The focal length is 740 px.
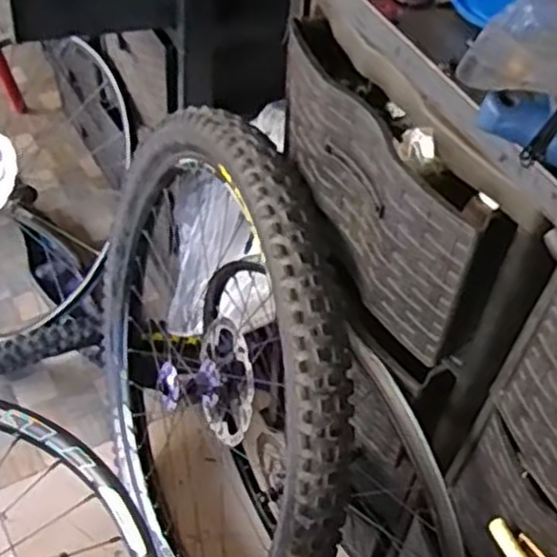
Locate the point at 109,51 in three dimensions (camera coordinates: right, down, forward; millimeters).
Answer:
(-283, -375, 1333)

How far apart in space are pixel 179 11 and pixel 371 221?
517 millimetres

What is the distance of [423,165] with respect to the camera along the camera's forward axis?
574mm

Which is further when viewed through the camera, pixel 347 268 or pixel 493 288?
pixel 347 268

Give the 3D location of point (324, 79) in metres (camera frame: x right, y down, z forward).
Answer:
(0.042, -0.172, 0.680)

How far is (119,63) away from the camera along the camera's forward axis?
1.328 meters

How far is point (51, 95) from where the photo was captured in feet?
6.396

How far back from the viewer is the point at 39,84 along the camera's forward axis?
1.917m

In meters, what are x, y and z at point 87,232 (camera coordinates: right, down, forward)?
(-0.428, -0.097, 1.716)

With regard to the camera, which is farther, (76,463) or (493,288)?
(76,463)

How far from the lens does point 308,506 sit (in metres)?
0.689

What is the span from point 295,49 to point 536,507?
47.8 centimetres

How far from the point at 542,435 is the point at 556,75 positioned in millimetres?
276

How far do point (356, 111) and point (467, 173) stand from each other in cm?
12.8

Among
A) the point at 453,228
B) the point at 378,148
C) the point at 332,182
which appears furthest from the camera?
the point at 332,182

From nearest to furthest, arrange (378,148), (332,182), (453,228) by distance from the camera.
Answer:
(453,228) < (378,148) < (332,182)

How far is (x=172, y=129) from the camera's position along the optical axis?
961 millimetres

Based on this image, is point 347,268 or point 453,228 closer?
point 453,228

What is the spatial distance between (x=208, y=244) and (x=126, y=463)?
0.389m

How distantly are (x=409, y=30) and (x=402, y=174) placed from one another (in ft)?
0.406

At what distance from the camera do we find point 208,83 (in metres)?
1.129

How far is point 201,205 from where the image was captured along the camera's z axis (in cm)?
112.2

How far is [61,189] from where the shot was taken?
66.96 inches
